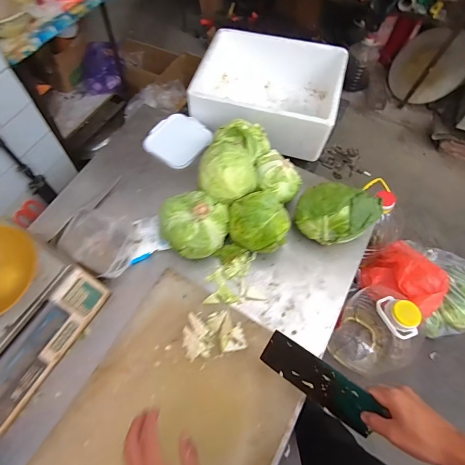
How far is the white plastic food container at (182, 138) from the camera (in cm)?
97.2
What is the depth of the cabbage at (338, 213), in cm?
75.0
